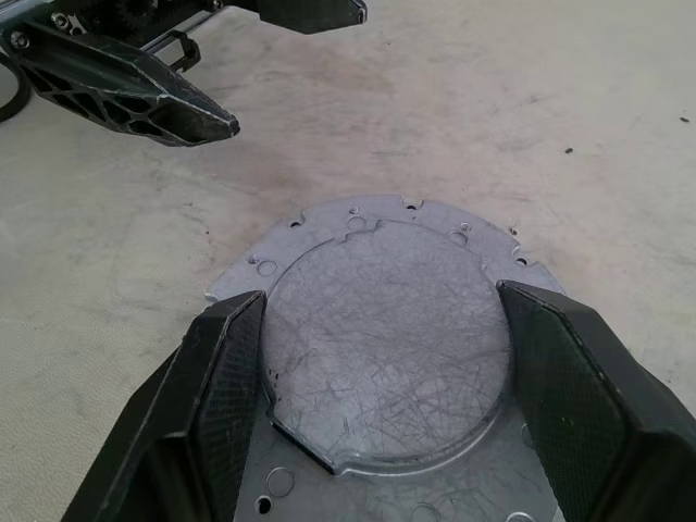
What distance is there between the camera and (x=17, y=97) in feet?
0.70

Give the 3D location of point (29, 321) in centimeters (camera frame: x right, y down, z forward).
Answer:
(-10.7, 2.1, 14.4)

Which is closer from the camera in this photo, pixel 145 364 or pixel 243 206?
pixel 145 364

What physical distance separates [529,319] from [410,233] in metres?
0.04

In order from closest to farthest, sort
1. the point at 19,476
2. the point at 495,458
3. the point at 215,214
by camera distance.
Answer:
1. the point at 495,458
2. the point at 19,476
3. the point at 215,214

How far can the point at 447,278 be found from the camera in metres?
0.11

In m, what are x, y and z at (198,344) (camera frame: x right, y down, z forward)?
(-0.025, 0.014, 0.072)

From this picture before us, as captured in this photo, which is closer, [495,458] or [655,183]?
[495,458]

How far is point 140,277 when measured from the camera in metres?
0.15

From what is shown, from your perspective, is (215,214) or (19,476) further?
(215,214)

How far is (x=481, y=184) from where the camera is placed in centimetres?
17.8

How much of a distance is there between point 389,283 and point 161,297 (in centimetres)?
8.7

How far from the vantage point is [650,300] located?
5.64 inches

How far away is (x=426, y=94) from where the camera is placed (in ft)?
0.70

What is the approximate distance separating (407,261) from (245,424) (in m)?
0.06

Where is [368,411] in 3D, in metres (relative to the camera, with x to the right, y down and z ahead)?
(0.005, 0.031, 0.087)

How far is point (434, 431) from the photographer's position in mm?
84

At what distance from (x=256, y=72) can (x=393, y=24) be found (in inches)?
3.51

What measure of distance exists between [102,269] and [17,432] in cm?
5.8

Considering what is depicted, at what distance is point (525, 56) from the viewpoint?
0.23 meters

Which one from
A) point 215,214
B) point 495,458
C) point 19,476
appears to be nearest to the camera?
point 495,458

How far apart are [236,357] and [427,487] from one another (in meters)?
0.04

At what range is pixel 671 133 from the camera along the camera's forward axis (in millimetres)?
191
